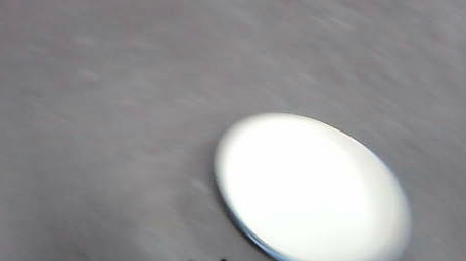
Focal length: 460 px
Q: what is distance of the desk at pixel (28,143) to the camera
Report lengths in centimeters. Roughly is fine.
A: 56
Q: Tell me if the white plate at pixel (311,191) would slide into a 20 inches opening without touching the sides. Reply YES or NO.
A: YES
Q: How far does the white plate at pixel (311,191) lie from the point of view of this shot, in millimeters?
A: 538
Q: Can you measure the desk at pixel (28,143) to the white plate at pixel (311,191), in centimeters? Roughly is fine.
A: 34
